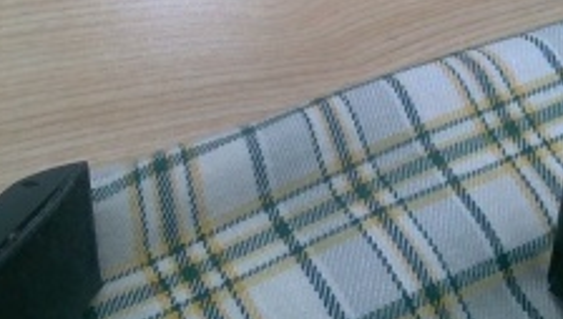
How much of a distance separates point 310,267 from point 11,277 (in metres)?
0.056

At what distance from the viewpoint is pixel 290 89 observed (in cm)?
12.9

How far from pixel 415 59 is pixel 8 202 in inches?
3.96

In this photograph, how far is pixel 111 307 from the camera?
0.087 m

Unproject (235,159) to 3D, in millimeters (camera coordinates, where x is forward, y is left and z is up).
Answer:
(112, 10, 0)

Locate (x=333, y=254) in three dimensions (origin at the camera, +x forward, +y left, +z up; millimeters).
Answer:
(107, -10, -19)

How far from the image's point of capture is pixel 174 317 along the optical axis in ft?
0.328

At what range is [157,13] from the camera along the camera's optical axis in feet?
0.451

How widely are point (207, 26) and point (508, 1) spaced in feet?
0.278

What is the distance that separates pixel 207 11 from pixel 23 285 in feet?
0.298

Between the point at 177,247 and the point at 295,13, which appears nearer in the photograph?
the point at 177,247

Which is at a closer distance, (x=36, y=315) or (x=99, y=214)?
(x=36, y=315)

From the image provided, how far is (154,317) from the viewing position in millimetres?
95

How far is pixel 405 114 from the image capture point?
12.1 centimetres

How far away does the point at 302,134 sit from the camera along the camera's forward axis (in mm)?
116

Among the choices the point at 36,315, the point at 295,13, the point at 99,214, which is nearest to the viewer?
the point at 36,315

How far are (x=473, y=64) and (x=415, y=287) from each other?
5.7 centimetres

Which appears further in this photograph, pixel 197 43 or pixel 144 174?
pixel 197 43

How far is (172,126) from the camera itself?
12.1cm

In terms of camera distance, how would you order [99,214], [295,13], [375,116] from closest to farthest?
[99,214] < [375,116] < [295,13]

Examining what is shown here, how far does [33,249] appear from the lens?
0.071 metres

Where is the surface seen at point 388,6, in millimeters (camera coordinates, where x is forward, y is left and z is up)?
(147, -29, 41)
